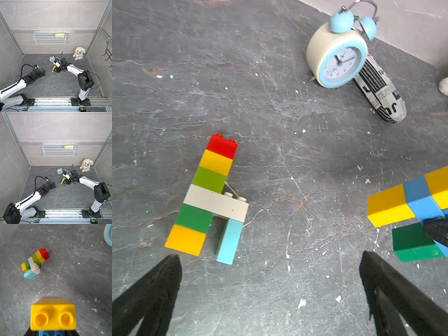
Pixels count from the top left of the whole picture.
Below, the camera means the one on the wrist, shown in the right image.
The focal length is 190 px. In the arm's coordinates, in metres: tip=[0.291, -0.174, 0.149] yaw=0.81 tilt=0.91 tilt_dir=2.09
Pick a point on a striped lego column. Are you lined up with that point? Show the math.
Striped lego column: pixel (206, 200)
Going straight down, the gripper lands at: (235, 255)
Error right in the image ≈ -0.033 m
Error up in the image ≈ 0.047 m
Image right, in the arm's axes = (cos(yaw), sin(yaw)) = (cos(0.81), sin(0.81)) = (0.689, 0.724)
Image up, in the arm's axes = (-sin(yaw), cos(yaw)) = (-0.724, 0.689)
Move = error right × image right + error up × image up = -0.033 × (0.689, 0.724) + 0.047 × (-0.724, 0.689) = (-0.057, 0.008) m
Goal = tip + move = (0.291, -0.174) + (-0.057, 0.008) = (0.234, -0.166) m
Length of the move = √((-0.057)² + 0.008²) = 0.058 m
Lined up (within 0.02 m)? 0.058 ≥ 0.02, so no
